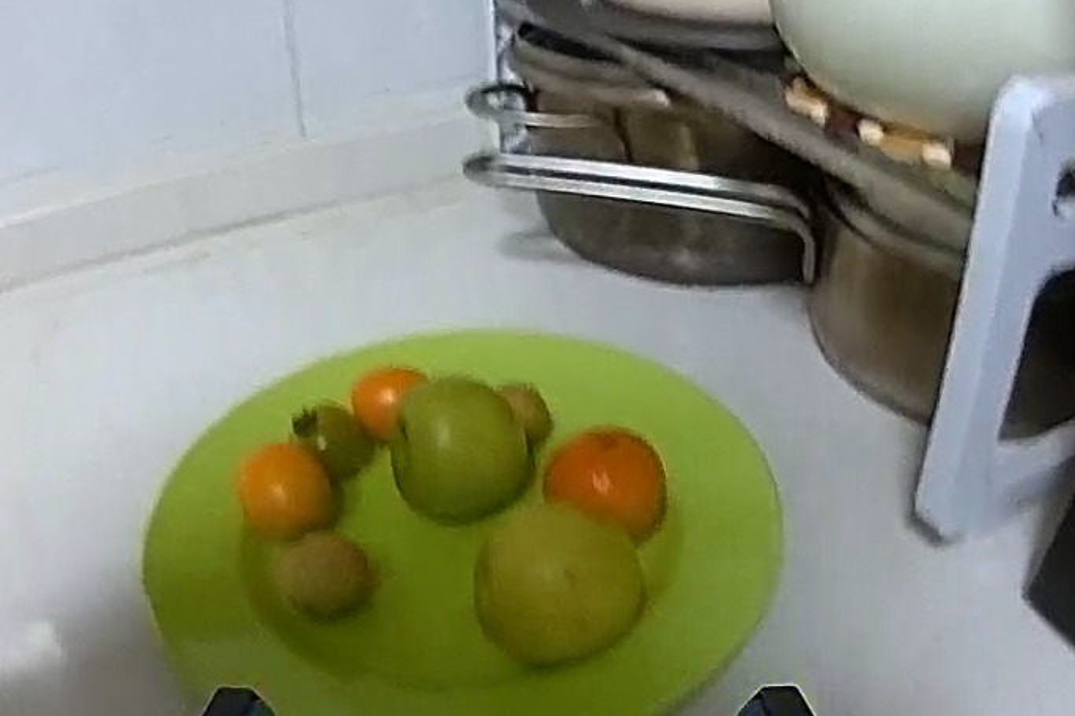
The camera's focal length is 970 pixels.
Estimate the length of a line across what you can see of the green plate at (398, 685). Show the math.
Physical size ≈ 21.7 cm
Edge pixels: (144, 551), (779, 551)
Apparent size = 779 - 144 = 635 px
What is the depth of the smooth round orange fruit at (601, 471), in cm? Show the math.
Physical size ≈ 4.1 cm
Edge pixels: (554, 450), (666, 500)
Apparent size = √((666 - 554)² + (500 - 450)²) = 123 px
Distance = focal length × physical size / apparent size = 970 × 4.1 / 123 = 32.3 cm
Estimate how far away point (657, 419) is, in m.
0.376
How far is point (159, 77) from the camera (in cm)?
52.7
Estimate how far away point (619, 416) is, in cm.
38.4
